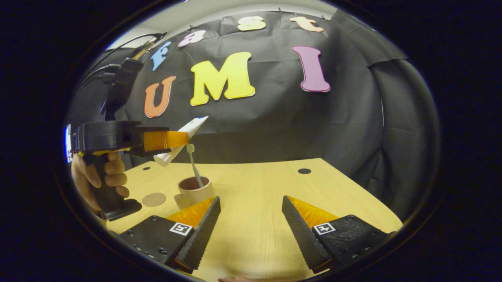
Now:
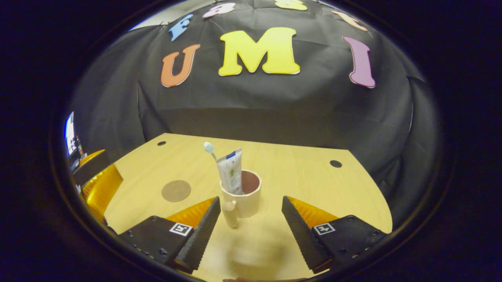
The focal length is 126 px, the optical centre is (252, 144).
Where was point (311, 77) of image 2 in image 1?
[265, 96]
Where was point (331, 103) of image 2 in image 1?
[289, 115]
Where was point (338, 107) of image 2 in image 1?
[297, 117]
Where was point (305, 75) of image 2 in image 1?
[260, 95]
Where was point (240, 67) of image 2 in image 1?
[207, 96]
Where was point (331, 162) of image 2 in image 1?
[299, 170]
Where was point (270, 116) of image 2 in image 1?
[236, 137]
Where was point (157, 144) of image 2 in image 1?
[143, 169]
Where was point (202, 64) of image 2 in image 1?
[178, 96]
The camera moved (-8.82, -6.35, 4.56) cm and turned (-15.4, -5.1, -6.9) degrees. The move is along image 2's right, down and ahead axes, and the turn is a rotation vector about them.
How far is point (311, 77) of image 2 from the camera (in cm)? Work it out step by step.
In image 1: (265, 96)
Lens distortion: too large to triangulate
Depth by eye: about 38.5 cm
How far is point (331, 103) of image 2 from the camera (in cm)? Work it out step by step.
In image 1: (289, 115)
Lens distortion: too large to triangulate
Depth by eye: about 41.1 cm
